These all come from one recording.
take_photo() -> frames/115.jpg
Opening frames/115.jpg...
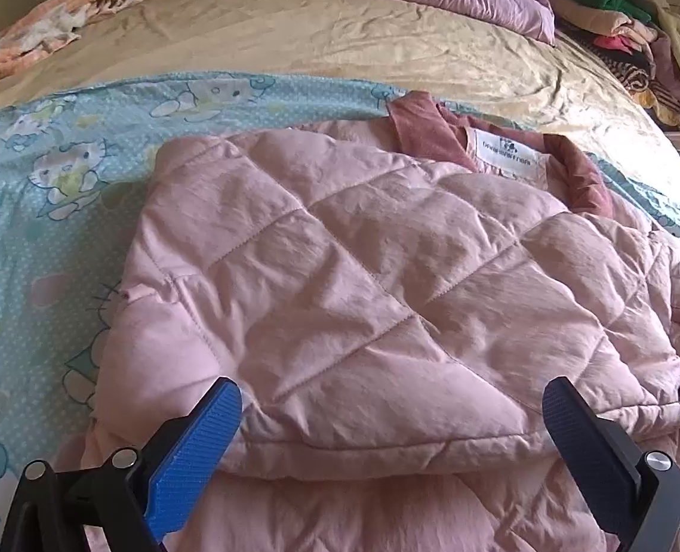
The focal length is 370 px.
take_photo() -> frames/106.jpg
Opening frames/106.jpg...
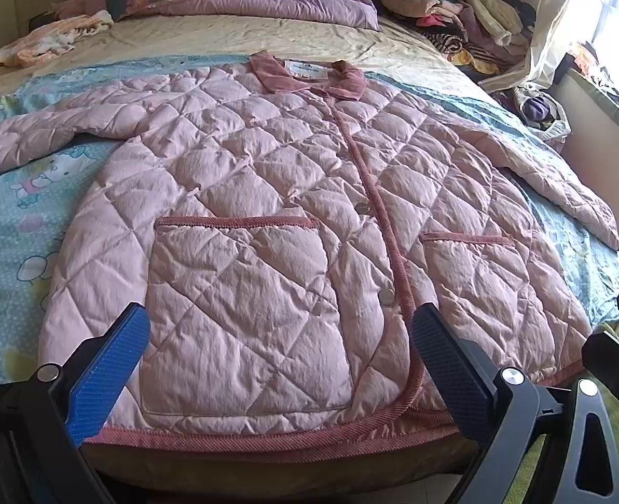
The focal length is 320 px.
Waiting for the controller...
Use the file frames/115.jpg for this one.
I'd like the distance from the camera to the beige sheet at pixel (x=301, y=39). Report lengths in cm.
The distance between the camera and the beige sheet at pixel (x=301, y=39) comes out to 46.2 centimetres.

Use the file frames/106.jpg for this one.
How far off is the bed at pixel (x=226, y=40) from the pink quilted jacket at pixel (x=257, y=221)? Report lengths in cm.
distance from the pink quilted jacket at pixel (x=257, y=221) to the bed at pixel (x=226, y=40) is roughly 75.6 centimetres

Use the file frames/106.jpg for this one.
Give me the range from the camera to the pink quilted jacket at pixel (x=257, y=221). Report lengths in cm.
The scene depth at the pink quilted jacket at pixel (x=257, y=221) is 27.1 centimetres.

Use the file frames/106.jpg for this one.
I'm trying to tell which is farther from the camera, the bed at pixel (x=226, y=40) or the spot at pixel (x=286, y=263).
Of the bed at pixel (x=226, y=40) and the spot at pixel (x=286, y=263), the one with the larger depth is the bed at pixel (x=226, y=40).

